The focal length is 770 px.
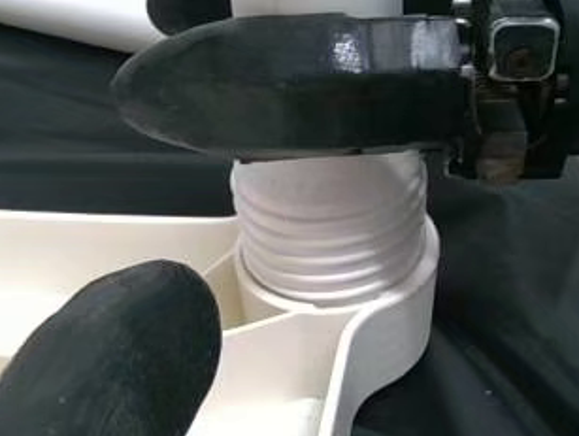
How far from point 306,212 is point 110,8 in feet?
0.681

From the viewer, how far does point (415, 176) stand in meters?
0.174

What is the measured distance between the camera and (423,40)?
14.0 cm

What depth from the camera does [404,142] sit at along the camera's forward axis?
14.8 cm

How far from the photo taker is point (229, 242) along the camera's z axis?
0.694 ft

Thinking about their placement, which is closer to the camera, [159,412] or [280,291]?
[159,412]

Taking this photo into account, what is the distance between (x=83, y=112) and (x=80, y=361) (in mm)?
258

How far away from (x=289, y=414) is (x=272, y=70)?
0.257 feet

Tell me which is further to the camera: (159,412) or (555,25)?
(555,25)

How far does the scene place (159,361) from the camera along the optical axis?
0.270ft

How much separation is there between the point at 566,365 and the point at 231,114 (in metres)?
0.104

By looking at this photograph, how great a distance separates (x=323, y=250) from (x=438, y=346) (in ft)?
0.150

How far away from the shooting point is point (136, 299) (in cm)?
8.7

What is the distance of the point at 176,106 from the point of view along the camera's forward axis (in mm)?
154

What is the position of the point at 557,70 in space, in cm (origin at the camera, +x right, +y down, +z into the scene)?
(5.1, -2.8, 14.5)

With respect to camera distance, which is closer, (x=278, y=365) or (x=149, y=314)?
(x=149, y=314)

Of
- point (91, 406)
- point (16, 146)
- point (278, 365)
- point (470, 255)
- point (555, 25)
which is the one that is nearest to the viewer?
point (91, 406)

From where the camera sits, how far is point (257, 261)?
0.185 metres

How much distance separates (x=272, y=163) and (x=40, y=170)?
0.475 feet

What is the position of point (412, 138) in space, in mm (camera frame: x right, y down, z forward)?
(24, -15, 147)

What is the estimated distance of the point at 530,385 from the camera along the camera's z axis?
181 mm

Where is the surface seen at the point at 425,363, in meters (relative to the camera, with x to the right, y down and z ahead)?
(0.035, 0.037, 0.192)

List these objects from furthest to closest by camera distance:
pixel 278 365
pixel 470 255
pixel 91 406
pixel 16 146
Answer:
pixel 16 146
pixel 470 255
pixel 278 365
pixel 91 406
